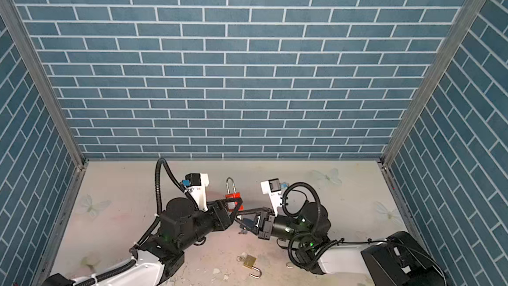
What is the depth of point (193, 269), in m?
0.946
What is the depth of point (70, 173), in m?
1.235
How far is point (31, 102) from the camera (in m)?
0.976
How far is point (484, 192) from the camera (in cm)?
81.9
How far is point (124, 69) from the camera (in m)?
0.992
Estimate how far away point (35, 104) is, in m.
0.993
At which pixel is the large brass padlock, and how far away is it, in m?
(249, 260), 0.968 m
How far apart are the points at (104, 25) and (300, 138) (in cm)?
73.6
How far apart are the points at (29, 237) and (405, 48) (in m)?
1.239
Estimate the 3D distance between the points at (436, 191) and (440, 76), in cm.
35.3
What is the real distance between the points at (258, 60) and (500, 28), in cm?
58.8
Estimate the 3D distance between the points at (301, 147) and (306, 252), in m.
0.585
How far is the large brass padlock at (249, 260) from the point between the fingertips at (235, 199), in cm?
24.3
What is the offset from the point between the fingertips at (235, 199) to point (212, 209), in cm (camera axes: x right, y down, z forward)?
-5.5, 1.8, -9.4
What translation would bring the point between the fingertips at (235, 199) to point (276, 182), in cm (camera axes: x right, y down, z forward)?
10.0, -4.3, -2.8
